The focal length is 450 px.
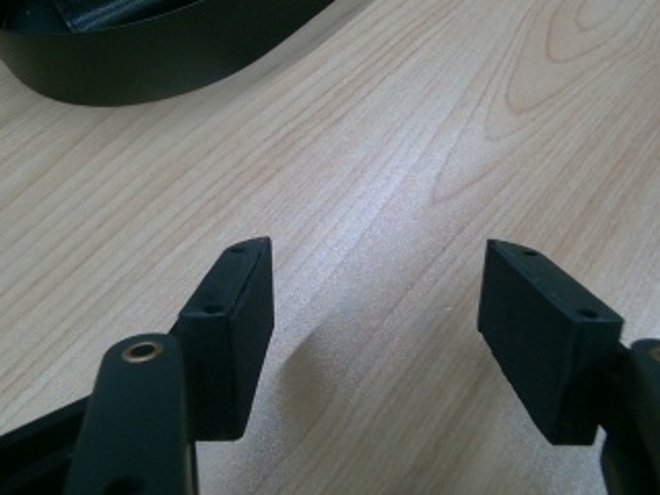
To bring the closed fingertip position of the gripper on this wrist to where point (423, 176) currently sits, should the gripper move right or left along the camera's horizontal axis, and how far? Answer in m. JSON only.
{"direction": "right", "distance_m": 0.019}

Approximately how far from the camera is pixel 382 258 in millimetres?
127

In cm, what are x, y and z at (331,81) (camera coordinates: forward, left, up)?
(16.7, 0.0, 6.2)

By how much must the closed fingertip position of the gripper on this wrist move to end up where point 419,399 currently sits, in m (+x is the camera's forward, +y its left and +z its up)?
(-0.007, -0.011, -0.029)

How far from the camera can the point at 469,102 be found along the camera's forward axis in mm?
154

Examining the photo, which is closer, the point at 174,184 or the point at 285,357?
the point at 285,357

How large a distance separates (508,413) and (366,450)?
3.4 centimetres

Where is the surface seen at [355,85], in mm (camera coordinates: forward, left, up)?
(164, -10, 59)

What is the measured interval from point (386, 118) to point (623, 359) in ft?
0.360

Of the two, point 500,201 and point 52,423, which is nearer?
point 52,423

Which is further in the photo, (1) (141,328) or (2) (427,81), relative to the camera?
(2) (427,81)

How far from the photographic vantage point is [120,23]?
0.654ft

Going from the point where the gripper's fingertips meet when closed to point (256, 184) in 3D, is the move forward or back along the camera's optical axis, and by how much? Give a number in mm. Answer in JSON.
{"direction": "forward", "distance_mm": 33}

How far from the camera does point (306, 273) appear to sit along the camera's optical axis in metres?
0.127

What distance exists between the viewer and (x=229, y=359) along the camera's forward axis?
7.1cm

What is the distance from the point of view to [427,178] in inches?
5.48

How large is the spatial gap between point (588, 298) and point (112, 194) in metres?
0.142

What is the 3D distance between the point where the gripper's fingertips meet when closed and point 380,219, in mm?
26

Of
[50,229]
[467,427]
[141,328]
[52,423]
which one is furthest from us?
[50,229]

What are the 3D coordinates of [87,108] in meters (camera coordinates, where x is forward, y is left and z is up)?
(0.175, 0.095, 0.054)

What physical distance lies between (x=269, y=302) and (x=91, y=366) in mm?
56

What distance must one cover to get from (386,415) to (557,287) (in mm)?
52

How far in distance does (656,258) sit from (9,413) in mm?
175

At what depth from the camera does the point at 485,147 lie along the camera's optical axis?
0.469ft

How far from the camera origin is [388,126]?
152 millimetres

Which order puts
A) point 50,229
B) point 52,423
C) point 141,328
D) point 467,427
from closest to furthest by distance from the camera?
point 52,423
point 467,427
point 141,328
point 50,229

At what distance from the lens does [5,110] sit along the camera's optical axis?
0.180 m
